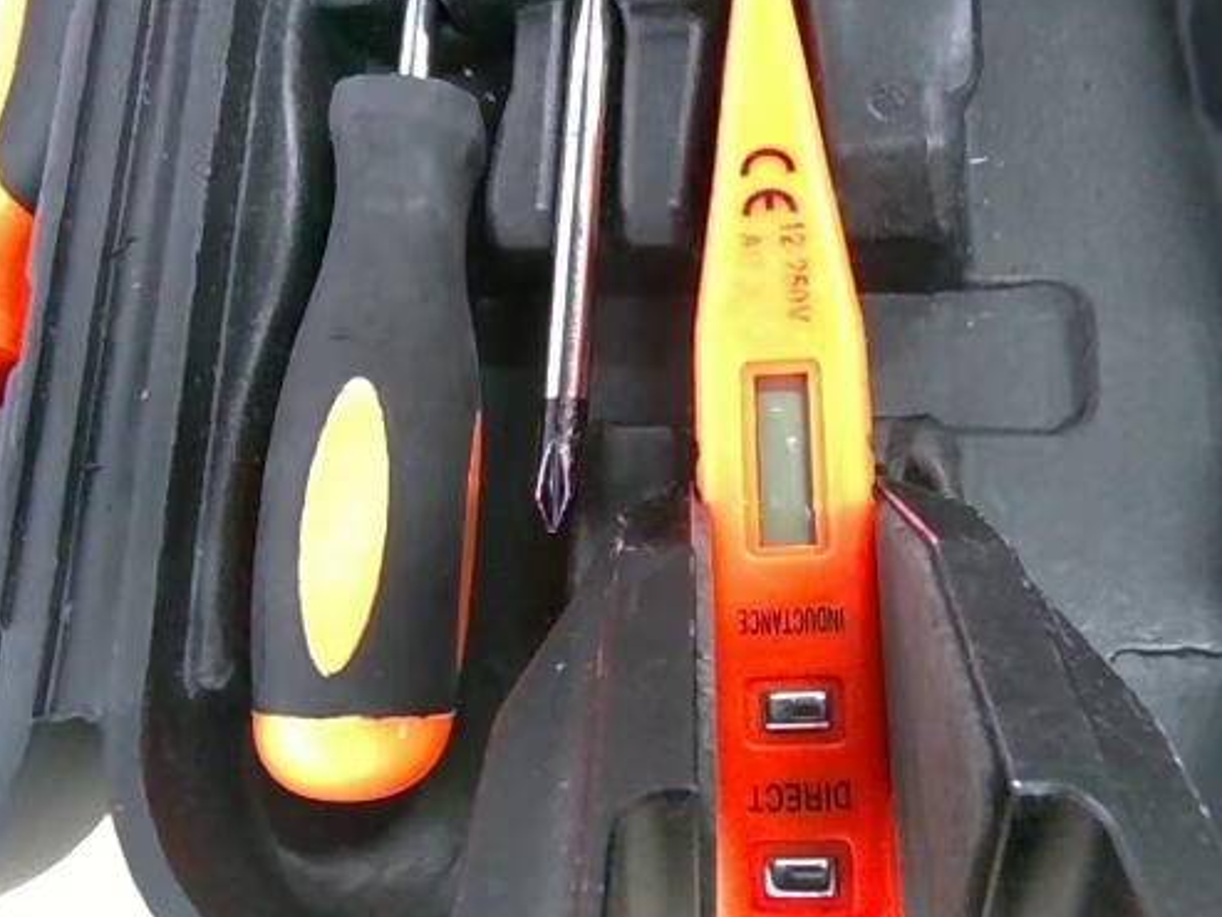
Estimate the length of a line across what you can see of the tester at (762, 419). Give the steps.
Actual size ≈ 1.6 cm
Opposite edges: (696, 422), (867, 415)
Size in the image = √((867 - 696)² + (422 - 415)²) = 171 px
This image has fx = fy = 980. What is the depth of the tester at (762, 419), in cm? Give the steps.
Depth = focal length × actual size / size in the image = 980 × 1.6 / 171 = 9.2 cm
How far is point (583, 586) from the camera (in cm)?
8.0
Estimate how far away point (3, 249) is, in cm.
11.3
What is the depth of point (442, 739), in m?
0.11
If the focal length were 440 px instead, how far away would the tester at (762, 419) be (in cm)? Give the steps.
Depth = focal length × actual size / size in the image = 440 × 1.6 / 171 = 4.1 cm
